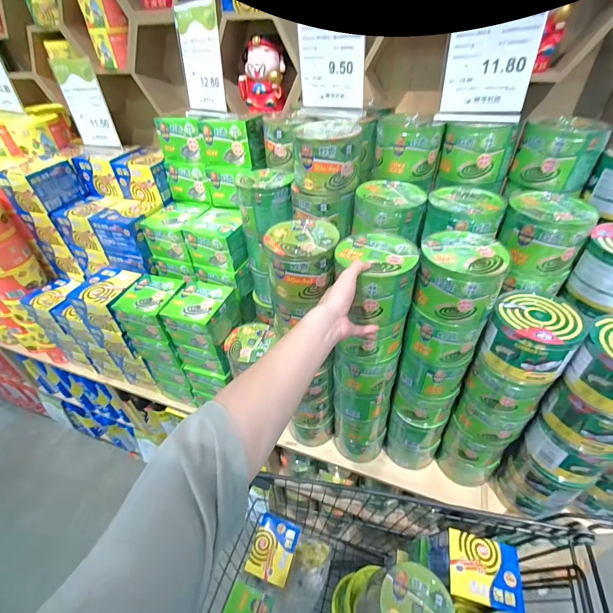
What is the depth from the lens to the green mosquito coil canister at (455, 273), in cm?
56.1
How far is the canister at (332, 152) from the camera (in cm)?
67.0
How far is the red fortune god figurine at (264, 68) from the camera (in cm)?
97.2
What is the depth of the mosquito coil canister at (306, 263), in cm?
61.5
